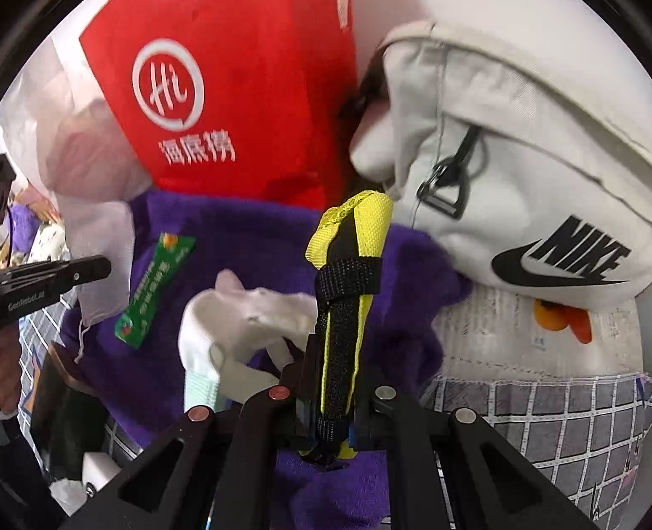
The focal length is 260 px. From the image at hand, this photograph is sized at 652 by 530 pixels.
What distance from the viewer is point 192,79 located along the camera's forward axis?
0.429 feet

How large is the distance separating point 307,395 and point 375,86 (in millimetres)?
225

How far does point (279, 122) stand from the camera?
0.154m

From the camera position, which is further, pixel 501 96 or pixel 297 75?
pixel 297 75

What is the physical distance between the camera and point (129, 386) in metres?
0.157

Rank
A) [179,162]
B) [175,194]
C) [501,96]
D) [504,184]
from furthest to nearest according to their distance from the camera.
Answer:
[175,194] → [179,162] → [504,184] → [501,96]

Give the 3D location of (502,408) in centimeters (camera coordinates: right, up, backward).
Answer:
(12.4, -9.9, -13.0)

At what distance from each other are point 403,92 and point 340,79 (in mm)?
66

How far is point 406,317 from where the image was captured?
0.147 meters

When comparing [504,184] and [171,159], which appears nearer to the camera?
[504,184]

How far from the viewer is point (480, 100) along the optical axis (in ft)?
0.340

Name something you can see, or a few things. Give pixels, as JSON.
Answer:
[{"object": "white wall", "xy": [516, 27]}]

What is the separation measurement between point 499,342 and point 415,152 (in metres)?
0.154

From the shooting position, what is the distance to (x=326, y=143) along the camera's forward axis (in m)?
0.181

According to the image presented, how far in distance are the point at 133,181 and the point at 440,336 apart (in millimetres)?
383

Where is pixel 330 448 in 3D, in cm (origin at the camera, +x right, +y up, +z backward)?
(0.1, -6.2, -7.1)

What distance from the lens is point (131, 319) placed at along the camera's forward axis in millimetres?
197

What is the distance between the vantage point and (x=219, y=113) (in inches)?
6.08
